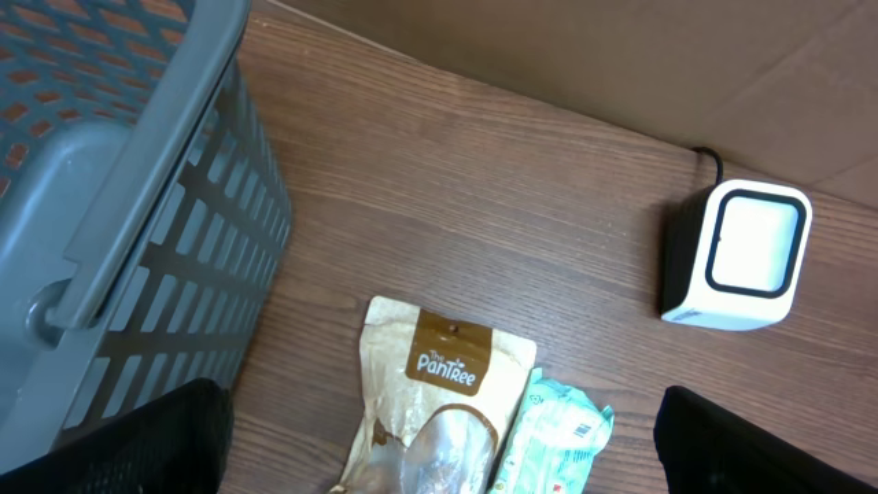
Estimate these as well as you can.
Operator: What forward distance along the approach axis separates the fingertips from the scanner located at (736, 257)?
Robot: 25.0 centimetres
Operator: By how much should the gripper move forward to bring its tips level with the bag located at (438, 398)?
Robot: 20.0 centimetres
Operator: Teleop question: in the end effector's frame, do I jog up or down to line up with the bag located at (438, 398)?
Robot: Down
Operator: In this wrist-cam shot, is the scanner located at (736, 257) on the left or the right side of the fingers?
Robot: Right
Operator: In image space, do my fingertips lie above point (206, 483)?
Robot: Yes
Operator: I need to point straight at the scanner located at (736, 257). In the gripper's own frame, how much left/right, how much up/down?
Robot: 24.1 centimetres right, then 9.3 centimetres down
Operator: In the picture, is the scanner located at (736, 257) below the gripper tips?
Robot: No
